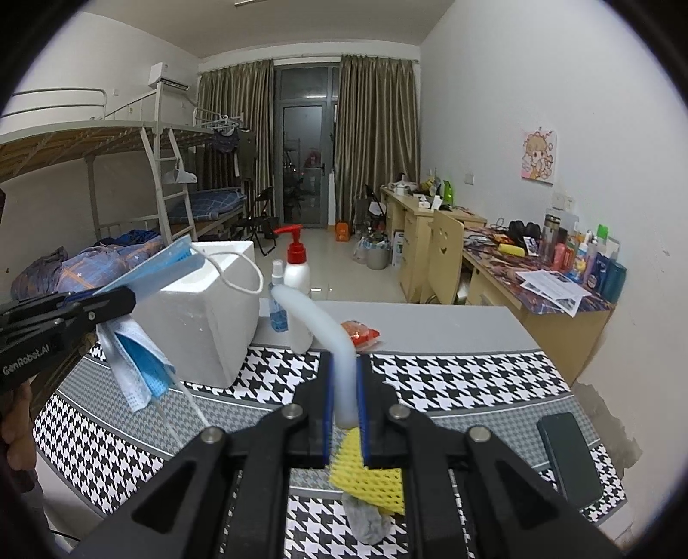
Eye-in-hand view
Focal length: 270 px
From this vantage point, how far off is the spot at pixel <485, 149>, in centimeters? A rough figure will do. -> approximately 160 centimeters
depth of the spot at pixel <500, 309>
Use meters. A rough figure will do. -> approximately 0.56 meters
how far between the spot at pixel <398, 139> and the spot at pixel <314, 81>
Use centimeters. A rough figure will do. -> approximately 157 centimeters
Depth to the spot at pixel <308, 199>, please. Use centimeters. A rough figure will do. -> approximately 384 centimeters
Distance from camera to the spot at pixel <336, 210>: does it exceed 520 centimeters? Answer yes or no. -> no
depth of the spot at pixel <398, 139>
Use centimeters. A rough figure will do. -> approximately 324 centimeters
